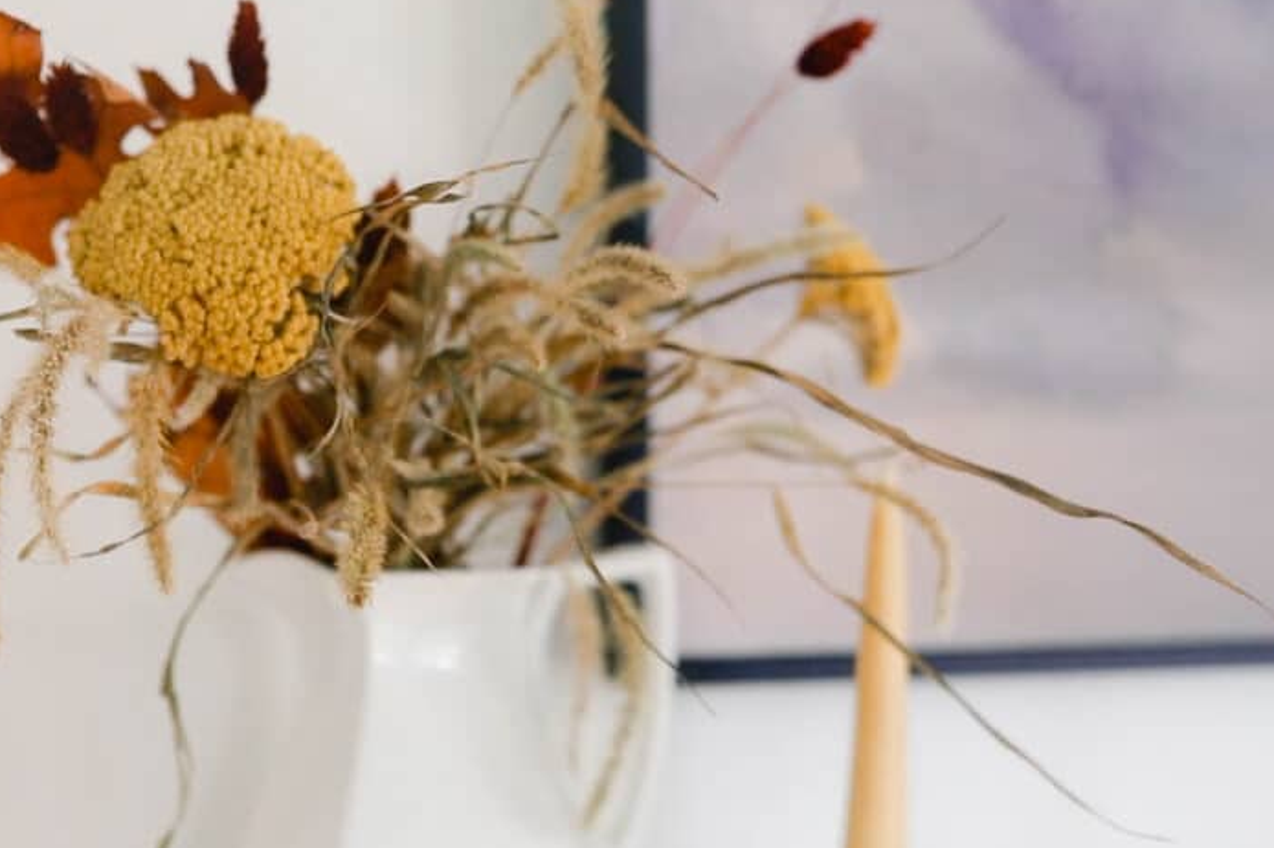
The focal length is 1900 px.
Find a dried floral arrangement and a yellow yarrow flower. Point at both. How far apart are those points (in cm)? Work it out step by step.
Dried floral arrangement: at (380, 325), depth ≈ 68.0 cm
Yellow yarrow flower: at (223, 239), depth ≈ 57.5 cm
Difference in the image plane ≈ 4.5 cm
Depth difference = 68.0 − 57.5 = 10.5 cm
Distance = √(difference in the image plane² + depth difference²) = √(4.5² + 10.5²) = 11.4 cm
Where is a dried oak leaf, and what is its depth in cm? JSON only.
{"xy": [32, 191], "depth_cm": 62.8}
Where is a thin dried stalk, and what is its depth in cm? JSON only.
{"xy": [1027, 492], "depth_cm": 55.9}
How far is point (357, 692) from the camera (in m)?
0.647
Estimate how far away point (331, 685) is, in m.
0.657
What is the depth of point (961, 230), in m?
0.815
